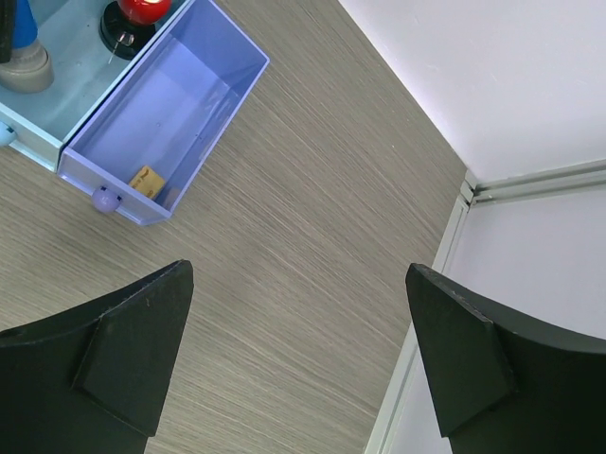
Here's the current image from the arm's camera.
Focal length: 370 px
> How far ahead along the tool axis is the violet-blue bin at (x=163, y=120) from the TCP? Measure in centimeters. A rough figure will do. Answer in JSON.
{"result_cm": 20}
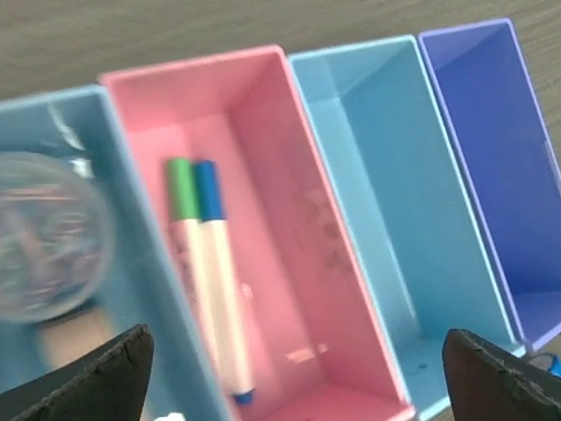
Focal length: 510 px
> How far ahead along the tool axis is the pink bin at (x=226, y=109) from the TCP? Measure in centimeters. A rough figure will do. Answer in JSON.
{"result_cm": 15}
